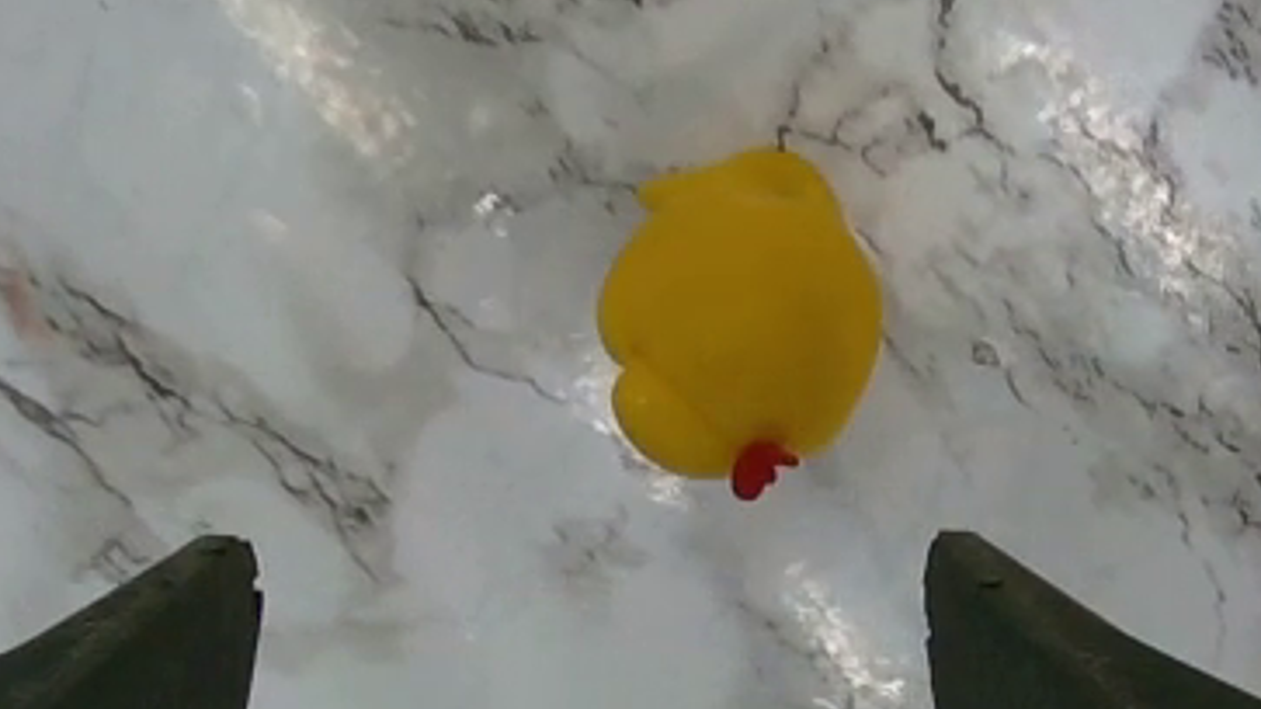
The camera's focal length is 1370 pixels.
Would you mind estimating how wide the yellow toy at <745, 290> is, in metres? Round it. Format: JSON
Answer:
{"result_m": 0.04}
For this image, determine the depth of the yellow toy at <745, 290>. (in metres) Round it. Format: JSON
Answer:
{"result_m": 0.17}
